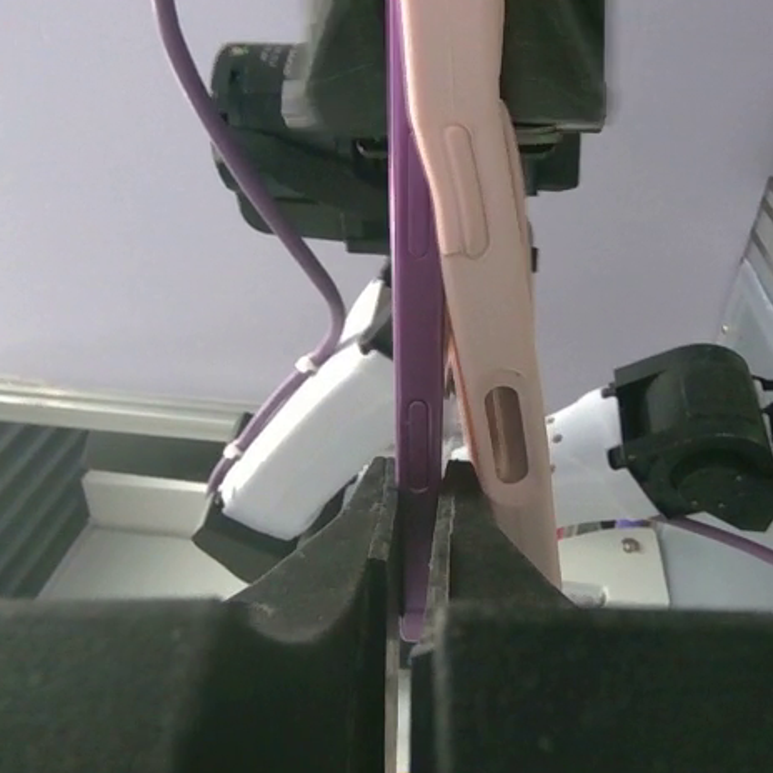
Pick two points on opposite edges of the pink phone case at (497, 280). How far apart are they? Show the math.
Physical size ≈ 1.3 cm
Edges: (445, 286), (533, 277)
Apparent size = √((533 − 445)² + (286 − 277)²) = 88 px
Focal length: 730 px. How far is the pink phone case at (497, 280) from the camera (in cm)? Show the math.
Distance = focal length × physical size ÷ apparent size = 730 × 1.3 ÷ 88 = 10.8 cm
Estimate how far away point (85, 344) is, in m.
0.754
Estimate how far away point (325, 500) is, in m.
0.408
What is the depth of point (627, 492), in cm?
38.2
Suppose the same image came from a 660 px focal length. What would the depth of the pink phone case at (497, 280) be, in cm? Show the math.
Distance = focal length × physical size ÷ apparent size = 660 × 1.3 ÷ 88 = 9.8 cm
